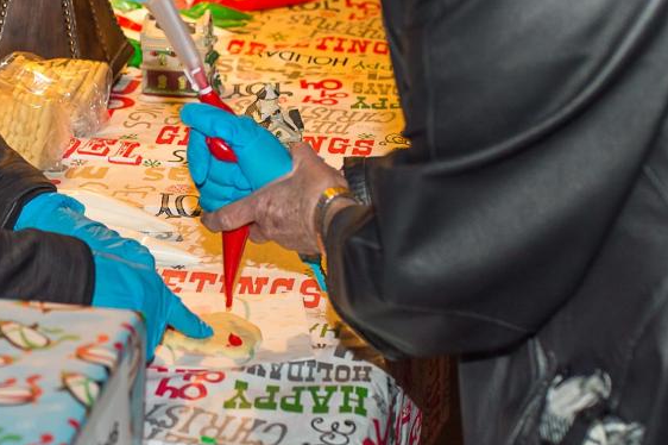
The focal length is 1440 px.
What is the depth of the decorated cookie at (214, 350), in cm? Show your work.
Edge pixels: (162, 339), (262, 339)
Real size ≈ 9.7 cm
Apparent size = 262 − 162 = 100 px
Distance from the camera = focal length × real size ÷ apparent size = 1440 × 9.7 ÷ 100 = 139.7 cm
